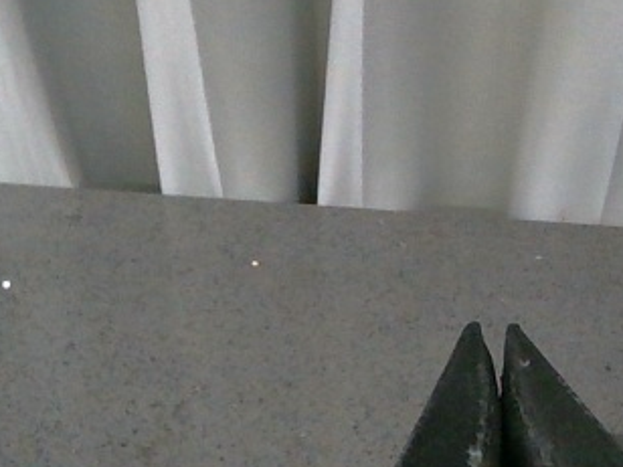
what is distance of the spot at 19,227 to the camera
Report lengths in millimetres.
Roughly 634 millimetres from the viewpoint.
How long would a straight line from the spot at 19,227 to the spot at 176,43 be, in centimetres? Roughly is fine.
Roughly 19 centimetres.
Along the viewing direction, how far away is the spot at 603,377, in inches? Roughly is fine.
19 inches.
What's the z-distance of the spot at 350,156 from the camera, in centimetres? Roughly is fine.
About 62 centimetres from the camera.
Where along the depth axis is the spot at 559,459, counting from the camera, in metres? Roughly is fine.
That's 0.07 metres.
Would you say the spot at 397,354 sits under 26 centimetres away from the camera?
No.
